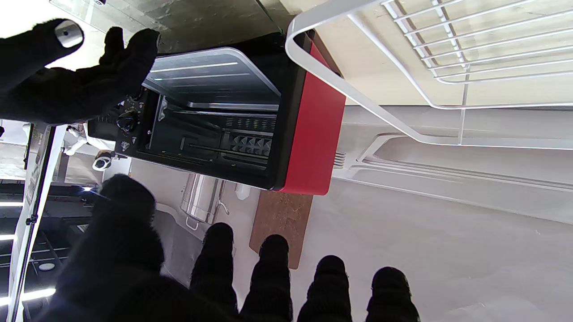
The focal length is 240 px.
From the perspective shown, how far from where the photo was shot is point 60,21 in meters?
0.16

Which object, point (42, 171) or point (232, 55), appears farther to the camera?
point (42, 171)

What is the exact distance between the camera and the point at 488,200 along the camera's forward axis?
40.1 cm

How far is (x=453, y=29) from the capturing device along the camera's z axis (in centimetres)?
23.7

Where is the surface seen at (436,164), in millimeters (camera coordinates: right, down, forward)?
(297, -3, 446)

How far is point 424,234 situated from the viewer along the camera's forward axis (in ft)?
1.46

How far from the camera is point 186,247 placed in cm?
80.8

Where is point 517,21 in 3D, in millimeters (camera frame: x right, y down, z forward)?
(216, -128, 212)

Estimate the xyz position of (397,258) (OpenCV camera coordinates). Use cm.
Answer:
(23.4, 17.5, 46.2)

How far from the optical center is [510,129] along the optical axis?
0.39 metres

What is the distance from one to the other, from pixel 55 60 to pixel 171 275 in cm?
84.1

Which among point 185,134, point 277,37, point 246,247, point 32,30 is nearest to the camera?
point 32,30

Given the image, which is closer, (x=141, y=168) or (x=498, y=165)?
(x=498, y=165)

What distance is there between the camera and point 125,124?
0.39m

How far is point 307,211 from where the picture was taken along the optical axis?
57.8cm

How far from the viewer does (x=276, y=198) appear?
23.84 inches

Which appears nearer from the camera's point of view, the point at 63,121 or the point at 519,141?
the point at 63,121

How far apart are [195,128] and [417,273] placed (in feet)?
1.60

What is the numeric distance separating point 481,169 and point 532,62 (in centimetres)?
20.7

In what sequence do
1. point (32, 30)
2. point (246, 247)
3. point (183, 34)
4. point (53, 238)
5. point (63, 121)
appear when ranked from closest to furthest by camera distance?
point (32, 30) < point (63, 121) < point (183, 34) < point (246, 247) < point (53, 238)

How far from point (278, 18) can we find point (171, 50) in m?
0.22

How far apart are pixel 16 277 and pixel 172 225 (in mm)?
705

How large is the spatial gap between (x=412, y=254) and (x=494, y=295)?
12.2 cm
